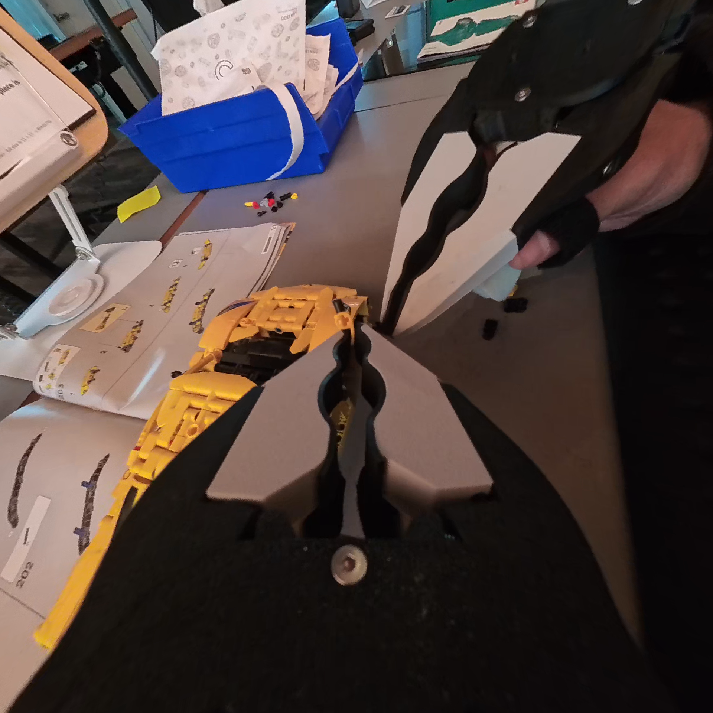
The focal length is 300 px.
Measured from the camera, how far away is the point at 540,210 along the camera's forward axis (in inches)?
4.43

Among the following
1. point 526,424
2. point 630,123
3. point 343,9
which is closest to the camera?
point 630,123

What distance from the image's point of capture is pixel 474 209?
5.01 inches

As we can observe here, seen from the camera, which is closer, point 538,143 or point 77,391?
point 538,143

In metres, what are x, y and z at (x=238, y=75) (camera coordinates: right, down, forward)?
(-0.162, -0.386, 0.411)

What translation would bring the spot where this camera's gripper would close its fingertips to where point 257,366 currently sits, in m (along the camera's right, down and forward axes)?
(-0.067, 0.021, 0.051)

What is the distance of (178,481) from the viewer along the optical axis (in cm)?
6.7

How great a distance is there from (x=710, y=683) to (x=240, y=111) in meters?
0.545

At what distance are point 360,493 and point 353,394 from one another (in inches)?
2.44

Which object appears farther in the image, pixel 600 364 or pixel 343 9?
pixel 343 9

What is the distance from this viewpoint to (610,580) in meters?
0.138

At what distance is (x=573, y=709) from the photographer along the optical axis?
1.45 inches

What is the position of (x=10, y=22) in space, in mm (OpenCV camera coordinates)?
(-326, -314, 282)

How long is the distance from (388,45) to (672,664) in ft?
3.055

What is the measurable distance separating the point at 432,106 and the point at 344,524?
54.0 cm

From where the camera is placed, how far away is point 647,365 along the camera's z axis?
0.167 metres

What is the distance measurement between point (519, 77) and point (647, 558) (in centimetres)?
21.9

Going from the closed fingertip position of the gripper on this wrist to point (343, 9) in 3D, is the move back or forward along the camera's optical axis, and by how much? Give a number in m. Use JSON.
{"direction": "forward", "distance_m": 0.701}

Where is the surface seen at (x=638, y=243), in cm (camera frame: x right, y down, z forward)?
(19.6, -7.8, 20.8)

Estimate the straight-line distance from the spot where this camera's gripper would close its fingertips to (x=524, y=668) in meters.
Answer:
0.128

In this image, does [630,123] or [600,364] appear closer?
[630,123]

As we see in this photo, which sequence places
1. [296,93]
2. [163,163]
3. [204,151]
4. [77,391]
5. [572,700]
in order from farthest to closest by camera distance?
[163,163] → [204,151] → [296,93] → [77,391] → [572,700]

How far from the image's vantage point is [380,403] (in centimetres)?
10.1

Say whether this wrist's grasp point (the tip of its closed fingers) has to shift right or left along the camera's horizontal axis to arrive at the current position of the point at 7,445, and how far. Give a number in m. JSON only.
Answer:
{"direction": "left", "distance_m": 0.300}

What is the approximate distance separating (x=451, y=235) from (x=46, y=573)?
1.078ft

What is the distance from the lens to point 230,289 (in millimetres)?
322

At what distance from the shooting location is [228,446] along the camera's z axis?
75mm
